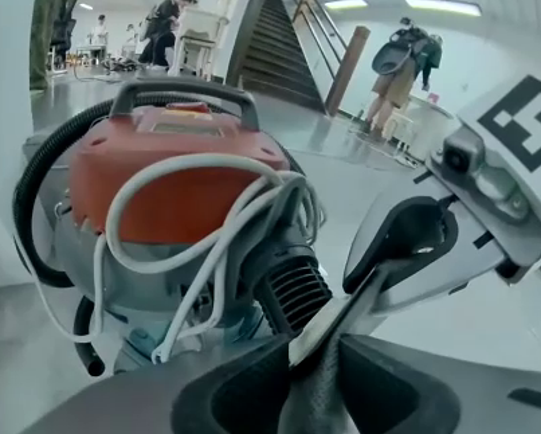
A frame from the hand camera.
Between the spot at <320, 148> and the spot at <306, 102>, the one that lies farther from the camera is the spot at <306, 102>.
The spot at <306, 102> lies at a distance from the spot at <355, 136> of about 1.26 m.
The distance separating the spot at <222, 71> and the spot at <415, 238> is roughly 2.34 m.
The spot at <222, 71> sits 1.85 m from the camera.
In this photo, of the spot at <415, 238> and the spot at <258, 65>, the more distant one is the spot at <258, 65>.
